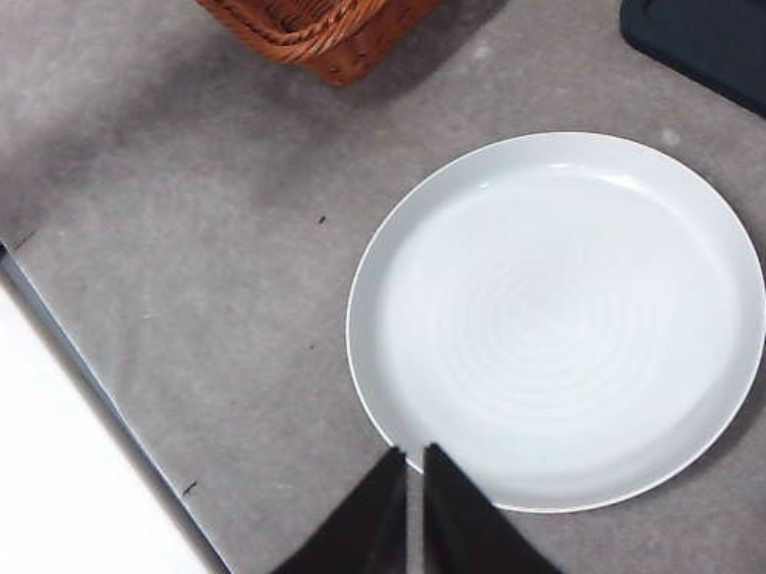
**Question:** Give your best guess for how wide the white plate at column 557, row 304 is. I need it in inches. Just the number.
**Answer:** 7.2

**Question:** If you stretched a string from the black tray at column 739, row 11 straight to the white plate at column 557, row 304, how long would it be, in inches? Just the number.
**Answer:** 7.4

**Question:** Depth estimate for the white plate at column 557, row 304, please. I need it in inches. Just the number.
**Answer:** 12.9

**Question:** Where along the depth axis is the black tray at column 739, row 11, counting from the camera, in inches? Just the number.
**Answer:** 14.4

